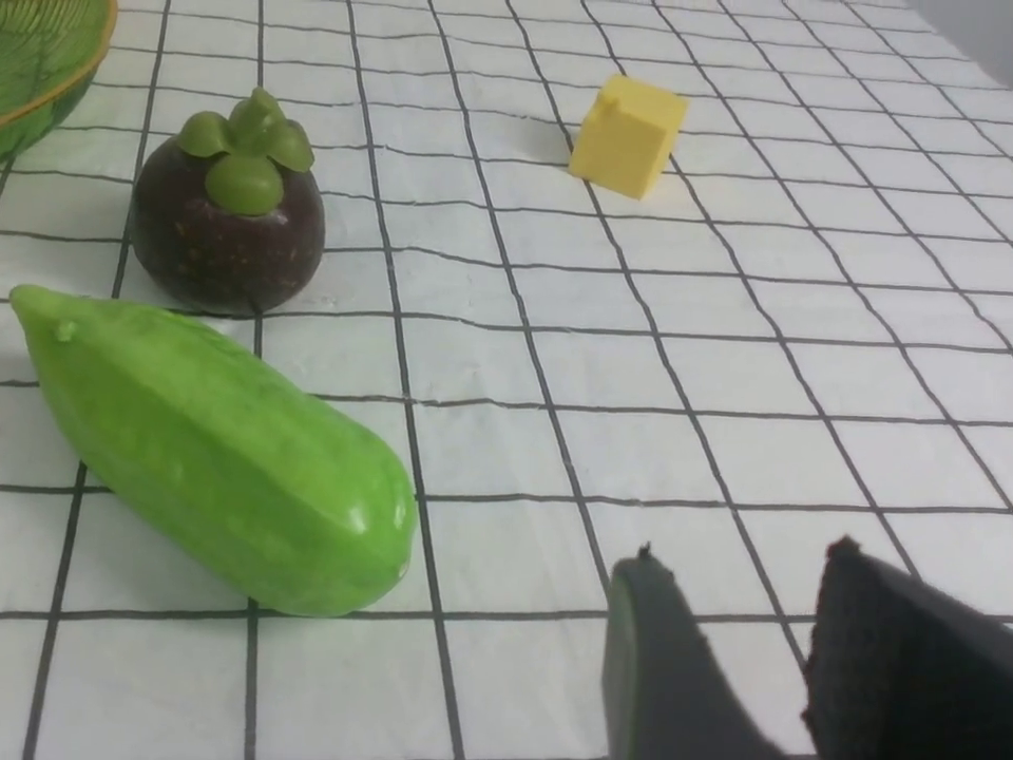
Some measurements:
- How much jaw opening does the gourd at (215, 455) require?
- 5 centimeters
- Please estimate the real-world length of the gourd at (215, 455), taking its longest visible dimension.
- 12 centimeters
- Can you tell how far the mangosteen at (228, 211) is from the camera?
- 30 centimeters
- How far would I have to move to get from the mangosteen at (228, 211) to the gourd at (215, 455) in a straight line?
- 11 centimeters
